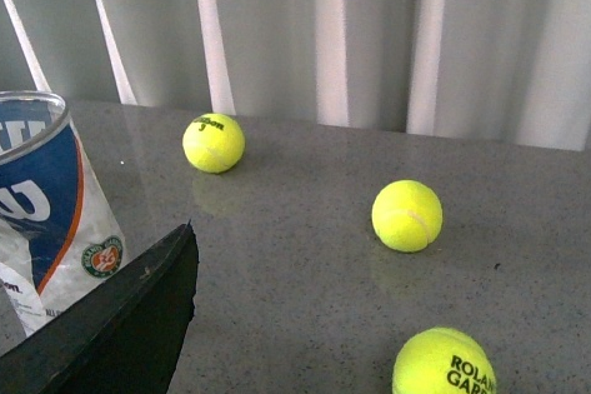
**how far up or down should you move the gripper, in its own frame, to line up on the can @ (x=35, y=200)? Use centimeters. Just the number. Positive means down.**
9.9

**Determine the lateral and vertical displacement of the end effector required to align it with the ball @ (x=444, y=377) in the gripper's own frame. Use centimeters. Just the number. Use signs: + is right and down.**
[4.5, 21.0]

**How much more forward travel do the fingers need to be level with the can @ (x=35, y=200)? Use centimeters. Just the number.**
13.7

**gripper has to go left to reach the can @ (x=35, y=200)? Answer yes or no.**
yes

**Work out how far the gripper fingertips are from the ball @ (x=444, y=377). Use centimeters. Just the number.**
24.0

